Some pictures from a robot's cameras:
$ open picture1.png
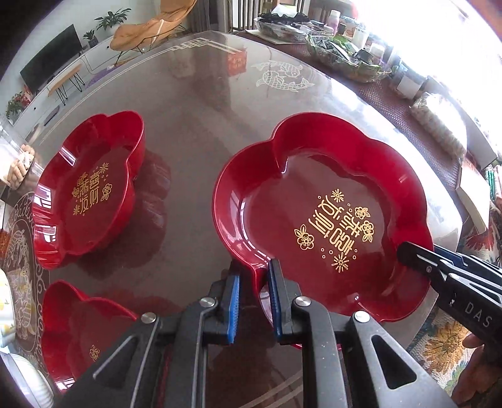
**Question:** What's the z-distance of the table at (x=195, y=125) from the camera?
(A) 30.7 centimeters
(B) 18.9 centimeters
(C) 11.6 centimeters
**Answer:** (B)

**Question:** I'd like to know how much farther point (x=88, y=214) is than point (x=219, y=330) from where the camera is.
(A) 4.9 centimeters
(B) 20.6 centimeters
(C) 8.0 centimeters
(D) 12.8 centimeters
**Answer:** (C)

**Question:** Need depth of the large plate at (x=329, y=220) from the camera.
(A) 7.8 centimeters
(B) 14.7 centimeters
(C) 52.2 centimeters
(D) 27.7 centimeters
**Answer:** (B)

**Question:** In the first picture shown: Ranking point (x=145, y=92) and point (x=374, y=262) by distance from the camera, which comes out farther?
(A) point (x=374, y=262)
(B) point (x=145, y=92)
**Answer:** (B)

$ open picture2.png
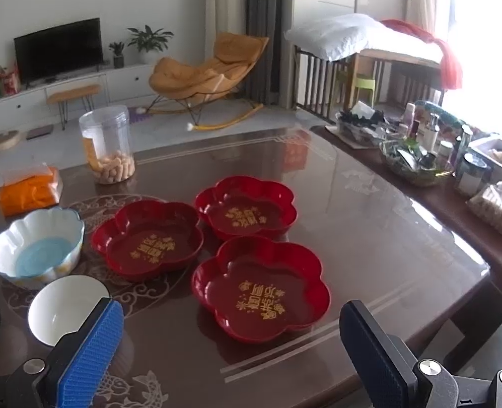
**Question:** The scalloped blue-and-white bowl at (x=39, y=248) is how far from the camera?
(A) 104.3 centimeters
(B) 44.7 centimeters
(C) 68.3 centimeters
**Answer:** (B)

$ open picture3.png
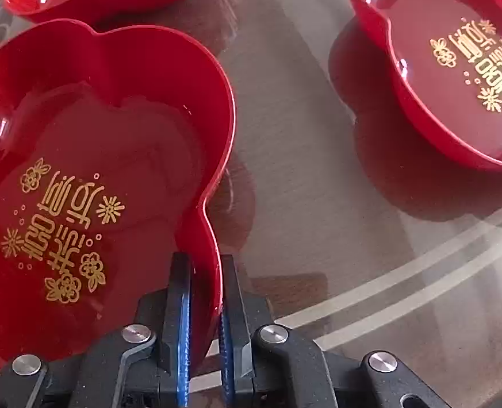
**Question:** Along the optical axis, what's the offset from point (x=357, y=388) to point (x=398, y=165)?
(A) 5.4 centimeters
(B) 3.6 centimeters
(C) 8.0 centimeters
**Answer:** (C)

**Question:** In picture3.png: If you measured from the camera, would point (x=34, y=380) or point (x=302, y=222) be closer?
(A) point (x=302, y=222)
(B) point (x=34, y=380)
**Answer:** (B)

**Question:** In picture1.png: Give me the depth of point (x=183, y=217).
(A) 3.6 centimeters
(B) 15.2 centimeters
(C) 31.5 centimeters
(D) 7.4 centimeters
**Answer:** (B)

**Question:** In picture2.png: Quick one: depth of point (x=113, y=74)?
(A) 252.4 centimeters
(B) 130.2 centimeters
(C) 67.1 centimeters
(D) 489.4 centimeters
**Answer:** (A)

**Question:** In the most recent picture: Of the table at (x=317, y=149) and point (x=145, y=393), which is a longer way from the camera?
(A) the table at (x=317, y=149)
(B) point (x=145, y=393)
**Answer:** (A)

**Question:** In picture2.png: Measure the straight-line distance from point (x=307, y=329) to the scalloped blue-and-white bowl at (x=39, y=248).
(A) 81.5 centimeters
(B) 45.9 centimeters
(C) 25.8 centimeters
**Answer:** (B)

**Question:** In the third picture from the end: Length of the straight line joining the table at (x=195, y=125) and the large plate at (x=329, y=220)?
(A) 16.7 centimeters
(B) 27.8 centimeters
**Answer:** (A)

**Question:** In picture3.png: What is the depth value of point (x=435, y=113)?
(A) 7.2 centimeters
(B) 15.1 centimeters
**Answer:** (B)

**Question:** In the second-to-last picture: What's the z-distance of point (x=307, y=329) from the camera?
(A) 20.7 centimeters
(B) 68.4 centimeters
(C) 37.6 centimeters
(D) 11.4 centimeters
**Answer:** (C)

